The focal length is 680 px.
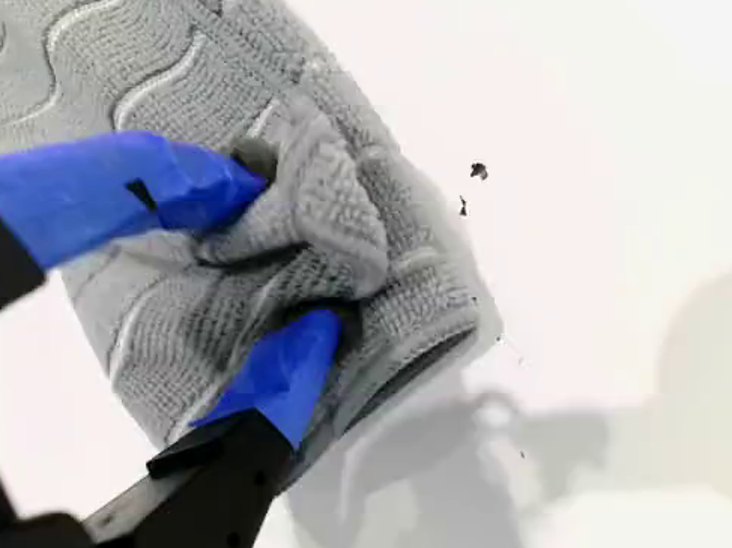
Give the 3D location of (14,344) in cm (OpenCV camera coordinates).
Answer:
(-11.2, 2.2, 22.1)

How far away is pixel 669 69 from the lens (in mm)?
128

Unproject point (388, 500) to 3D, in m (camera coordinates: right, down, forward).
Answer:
(0.006, 0.060, 0.183)

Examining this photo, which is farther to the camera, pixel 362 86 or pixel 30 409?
pixel 30 409

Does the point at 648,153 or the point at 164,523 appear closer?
the point at 164,523

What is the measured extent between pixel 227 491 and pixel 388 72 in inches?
4.00

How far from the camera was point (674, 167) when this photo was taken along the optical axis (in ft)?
0.430

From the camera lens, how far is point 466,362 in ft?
0.535

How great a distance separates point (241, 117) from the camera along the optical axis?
0.512ft

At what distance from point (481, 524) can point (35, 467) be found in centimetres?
14.5

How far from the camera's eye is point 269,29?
0.154 m

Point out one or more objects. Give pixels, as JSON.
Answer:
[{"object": "towel", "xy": [75, 11]}]

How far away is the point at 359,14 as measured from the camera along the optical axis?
15.8 cm

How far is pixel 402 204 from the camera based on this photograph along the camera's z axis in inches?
5.83

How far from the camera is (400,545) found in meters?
0.184

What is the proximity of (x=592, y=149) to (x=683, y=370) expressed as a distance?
0.049 m

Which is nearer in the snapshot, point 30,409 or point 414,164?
point 414,164
